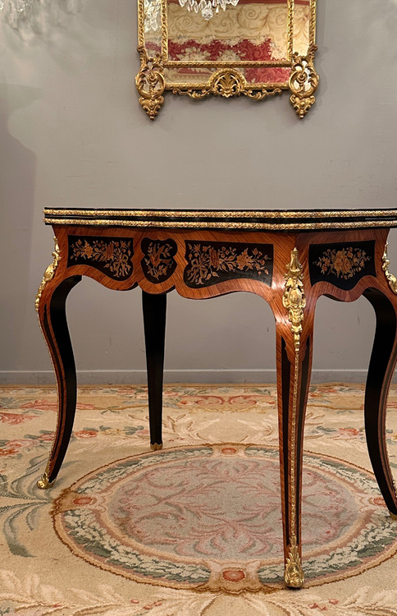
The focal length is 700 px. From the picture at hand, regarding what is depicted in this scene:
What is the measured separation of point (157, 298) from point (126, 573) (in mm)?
1160

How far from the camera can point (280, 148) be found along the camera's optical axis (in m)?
3.74

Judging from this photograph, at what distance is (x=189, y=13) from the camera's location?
11.8 feet

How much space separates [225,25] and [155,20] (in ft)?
1.21

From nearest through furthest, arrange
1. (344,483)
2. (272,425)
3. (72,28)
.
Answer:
(344,483), (272,425), (72,28)

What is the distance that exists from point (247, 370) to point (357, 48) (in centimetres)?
182

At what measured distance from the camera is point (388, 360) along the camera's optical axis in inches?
82.9

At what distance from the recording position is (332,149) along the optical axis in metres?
3.74

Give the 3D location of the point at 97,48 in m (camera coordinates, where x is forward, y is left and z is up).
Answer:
(3.68, 0.54, 1.38)

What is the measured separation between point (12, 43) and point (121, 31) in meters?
0.59

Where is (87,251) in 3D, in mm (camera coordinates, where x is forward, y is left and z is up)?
(2209, 351, 178)

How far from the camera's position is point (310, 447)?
2845mm

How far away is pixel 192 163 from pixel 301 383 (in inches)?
87.8

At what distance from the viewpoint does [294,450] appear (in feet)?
5.83

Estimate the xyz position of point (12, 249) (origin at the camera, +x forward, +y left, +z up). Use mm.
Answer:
(3839, 1019, 322)

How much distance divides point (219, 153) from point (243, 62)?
485 mm

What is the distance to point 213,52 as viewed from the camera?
3.60 metres

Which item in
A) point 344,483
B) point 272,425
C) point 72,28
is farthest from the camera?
point 72,28

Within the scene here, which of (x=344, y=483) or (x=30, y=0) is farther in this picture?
(x=30, y=0)

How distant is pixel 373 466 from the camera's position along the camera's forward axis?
7.22 ft

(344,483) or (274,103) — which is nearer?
(344,483)

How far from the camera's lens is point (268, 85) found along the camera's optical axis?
11.9 ft
